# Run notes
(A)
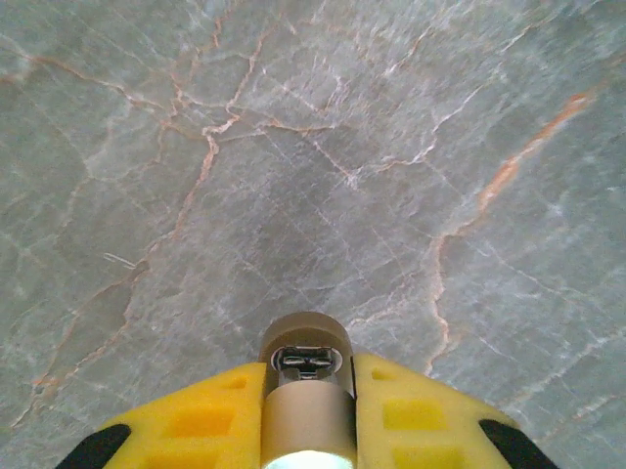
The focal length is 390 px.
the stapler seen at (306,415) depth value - 7 cm
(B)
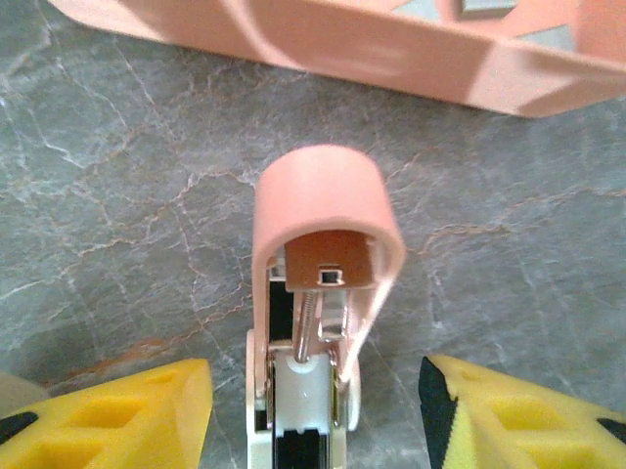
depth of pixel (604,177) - 13 cm
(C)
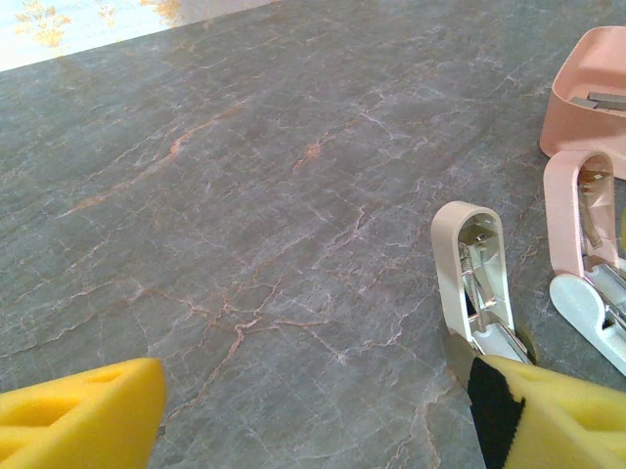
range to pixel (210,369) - 18 cm
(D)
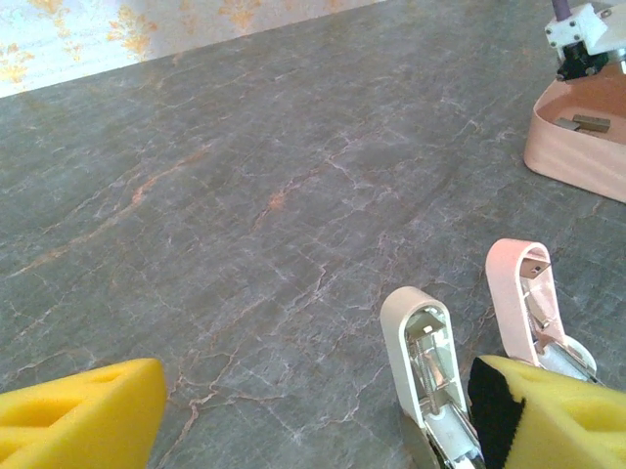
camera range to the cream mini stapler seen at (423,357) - 14 cm
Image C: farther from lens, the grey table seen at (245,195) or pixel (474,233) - the grey table seen at (245,195)
